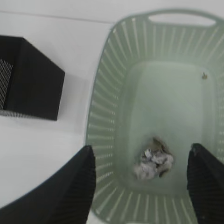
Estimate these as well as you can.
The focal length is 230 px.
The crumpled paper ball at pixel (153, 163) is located 16.9 centimeters from the end effector's fingertips.
